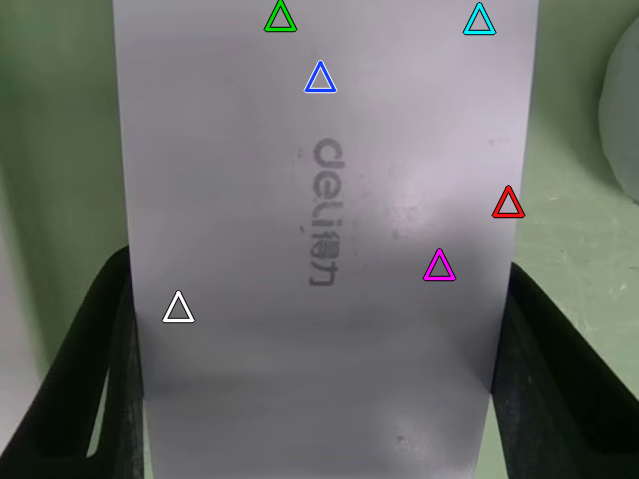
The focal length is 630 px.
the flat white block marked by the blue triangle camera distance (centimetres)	10
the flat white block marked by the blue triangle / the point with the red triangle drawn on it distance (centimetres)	4
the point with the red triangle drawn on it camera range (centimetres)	11
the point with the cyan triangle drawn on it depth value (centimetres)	10
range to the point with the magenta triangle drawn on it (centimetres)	11
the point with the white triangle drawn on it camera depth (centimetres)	11
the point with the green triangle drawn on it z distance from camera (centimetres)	10
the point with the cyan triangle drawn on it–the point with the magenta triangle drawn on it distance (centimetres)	4
